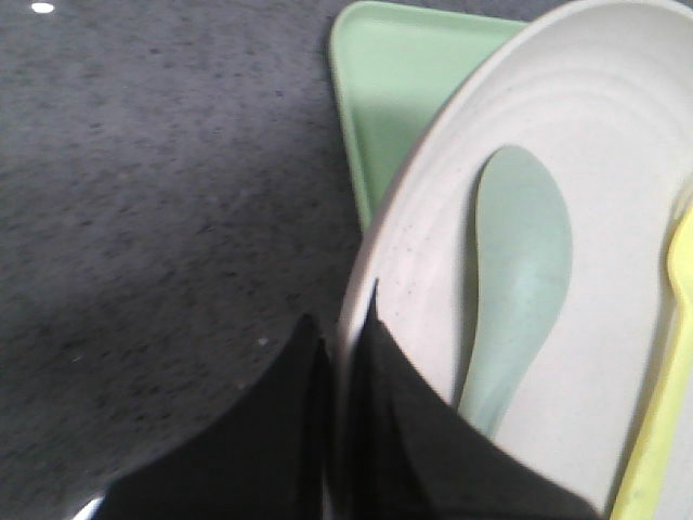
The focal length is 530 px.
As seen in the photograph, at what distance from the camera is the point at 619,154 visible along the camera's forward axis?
194 mm

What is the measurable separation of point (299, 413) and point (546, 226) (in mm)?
125

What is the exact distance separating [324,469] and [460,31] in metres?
0.327

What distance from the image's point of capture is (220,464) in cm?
6.1

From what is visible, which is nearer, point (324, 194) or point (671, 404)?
point (671, 404)

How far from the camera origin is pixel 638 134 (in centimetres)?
19.5

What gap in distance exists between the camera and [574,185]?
0.185 metres

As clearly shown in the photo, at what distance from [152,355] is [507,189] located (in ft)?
0.514

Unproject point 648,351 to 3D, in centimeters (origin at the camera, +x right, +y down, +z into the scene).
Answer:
(11.8, 4.5, 21.0)

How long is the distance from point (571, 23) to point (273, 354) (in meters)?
0.180

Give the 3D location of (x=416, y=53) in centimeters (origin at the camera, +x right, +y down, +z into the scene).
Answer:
(4.4, -11.6, 34.1)

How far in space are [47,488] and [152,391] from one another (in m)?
0.047

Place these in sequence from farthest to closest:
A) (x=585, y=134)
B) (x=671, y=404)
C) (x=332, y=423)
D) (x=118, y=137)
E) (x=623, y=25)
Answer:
(x=118, y=137), (x=671, y=404), (x=585, y=134), (x=623, y=25), (x=332, y=423)

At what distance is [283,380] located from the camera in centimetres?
8.8

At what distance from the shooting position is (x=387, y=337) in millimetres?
103

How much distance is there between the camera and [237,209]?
0.847 feet

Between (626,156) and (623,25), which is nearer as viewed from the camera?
(623,25)

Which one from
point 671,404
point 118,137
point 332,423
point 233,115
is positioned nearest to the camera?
point 332,423

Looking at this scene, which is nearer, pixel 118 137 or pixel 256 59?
pixel 118 137

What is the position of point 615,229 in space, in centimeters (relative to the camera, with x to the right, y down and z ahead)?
(9.9, -0.3, 19.7)

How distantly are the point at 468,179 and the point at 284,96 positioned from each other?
0.159 metres

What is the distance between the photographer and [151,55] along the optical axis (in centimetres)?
25.8

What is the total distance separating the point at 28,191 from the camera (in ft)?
0.713
